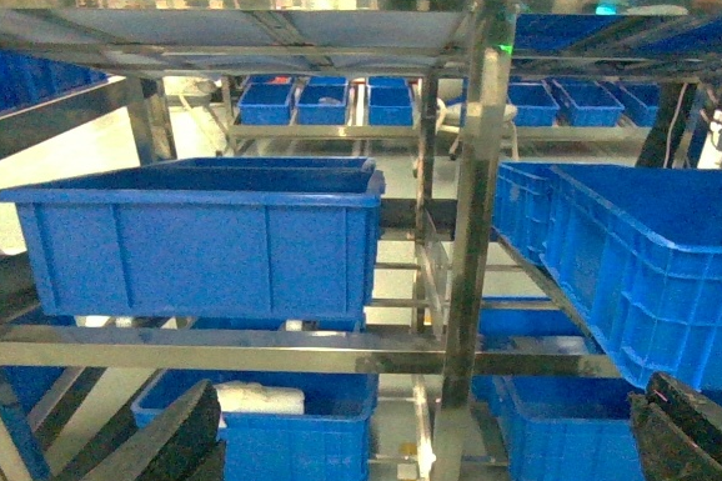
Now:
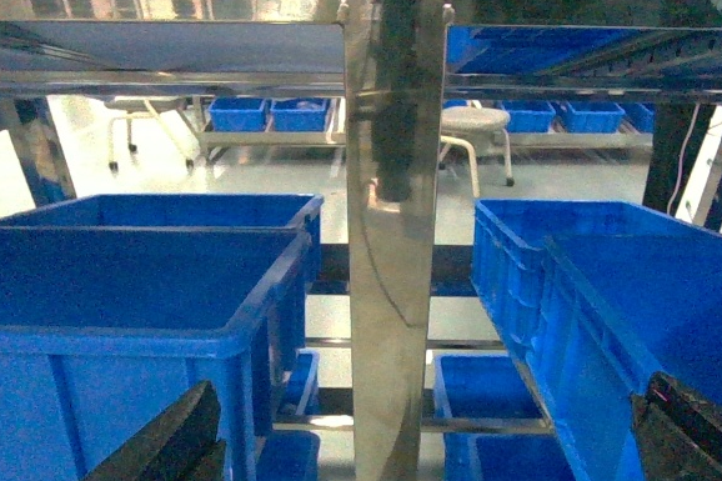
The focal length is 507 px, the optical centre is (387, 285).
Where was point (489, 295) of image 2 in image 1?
[508, 229]
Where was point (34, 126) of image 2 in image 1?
[151, 101]
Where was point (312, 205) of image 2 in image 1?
[370, 162]
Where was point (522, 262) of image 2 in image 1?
[536, 190]
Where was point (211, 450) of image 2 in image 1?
on the gripper
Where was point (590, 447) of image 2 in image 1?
[583, 287]
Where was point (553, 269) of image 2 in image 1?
[559, 186]
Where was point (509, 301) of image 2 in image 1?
[525, 223]
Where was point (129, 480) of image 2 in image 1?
on the gripper
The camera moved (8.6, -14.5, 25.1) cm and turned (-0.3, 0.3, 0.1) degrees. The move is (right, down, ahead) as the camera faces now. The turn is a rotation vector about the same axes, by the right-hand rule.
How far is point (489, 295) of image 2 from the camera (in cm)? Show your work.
Same point in image 1: (508, 229)
Lens distortion: small
Corrected for the turn = (508, 229) rotated by (0.3, -0.3, -0.1) degrees = (505, 226)
Shift in y = 226 − 295 = -69 px
Pixels from centre = 226 − 285 = -59 px
Depth = (focal length × move down − pixels from centre × move ahead) ÷ shift = (507 × (-14.5) − (-59) × 25.1) ÷ (-69) = (-7351.5 − (-1480.9)) ÷ (-69) = -5870.6 ÷ (-69) = 85.1 cm
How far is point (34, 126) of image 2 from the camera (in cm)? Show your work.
Same point in image 1: (151, 101)
Lens distortion: small
Corrected for the turn = (151, 101) rotated by (0.3, -0.3, -0.1) degrees = (147, 98)
Shift in x = 147 − 34 = 113 px
Pixels from centre = 147 − 387 = -240 px
Depth = (focal length × move right − pixels from centre × move ahead) ÷ shift = (507 × 8.6 − (-240) × 25.1) ÷ 113 = (4360.2 − (-6024)) ÷ 113 = 10384.2 ÷ 113 = 91.9 cm
